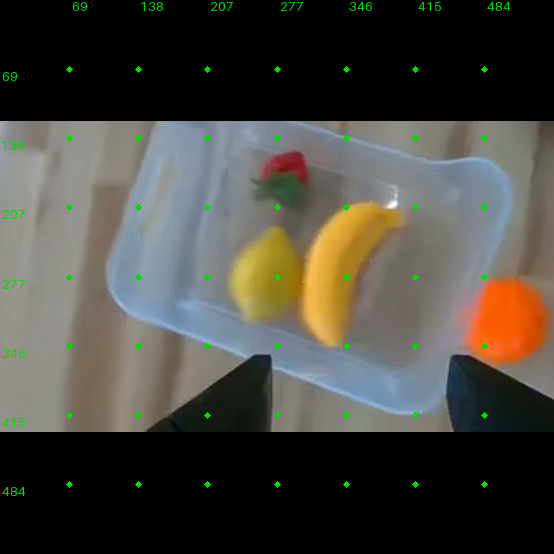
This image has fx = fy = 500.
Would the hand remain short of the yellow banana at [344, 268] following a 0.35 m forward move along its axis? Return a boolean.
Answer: False
